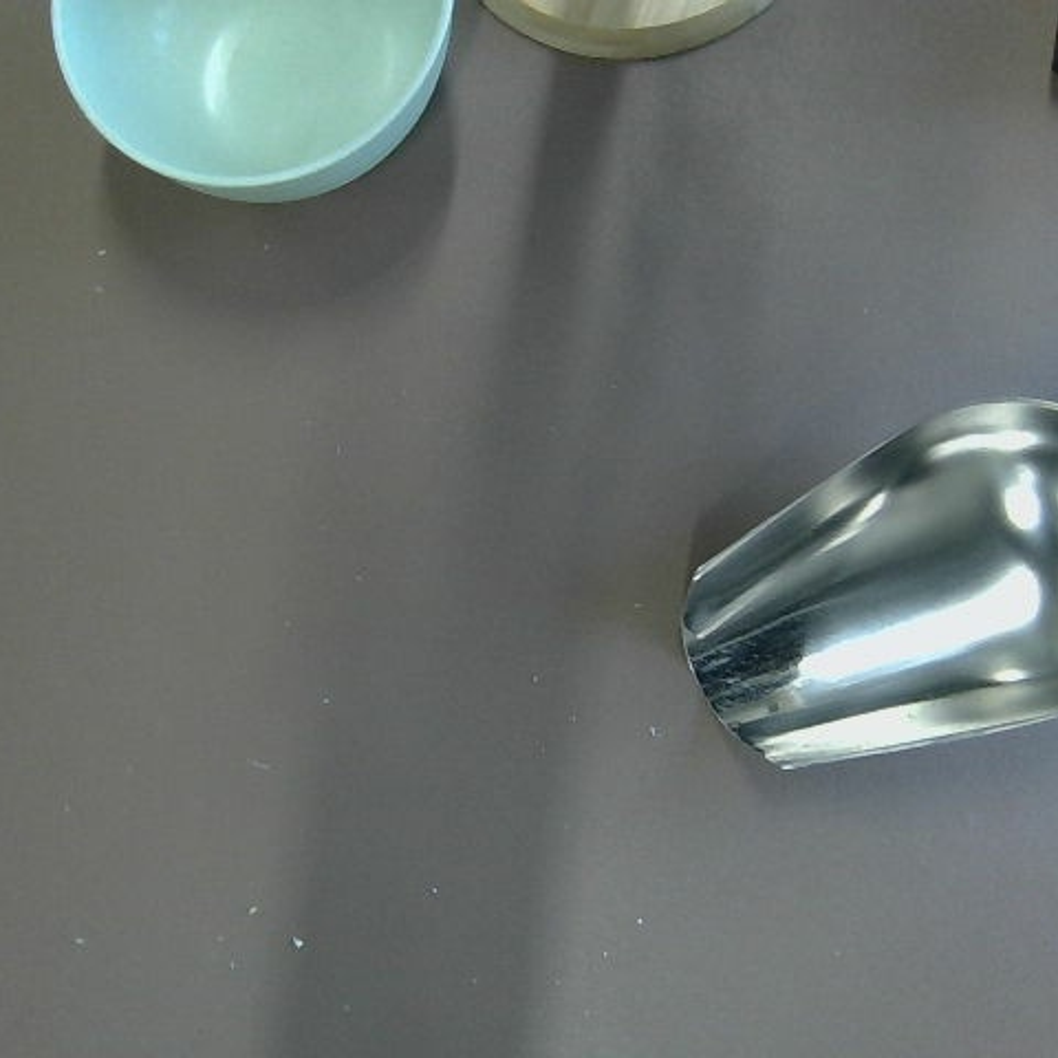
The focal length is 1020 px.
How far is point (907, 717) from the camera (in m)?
0.324
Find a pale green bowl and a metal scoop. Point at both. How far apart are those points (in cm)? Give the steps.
Pale green bowl: at (254, 100), depth ≈ 37.9 cm
Metal scoop: at (979, 578), depth ≈ 30.9 cm
Offset across the image ≈ 29.5 cm
Depth offset = 37.9 − 30.9 = 7.0 cm
Straight-line distance = √(offset across the image² + depth offset²) = √(29.5² + 7.0²) = 30.3 cm
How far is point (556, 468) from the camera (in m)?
0.363
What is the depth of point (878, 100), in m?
0.367
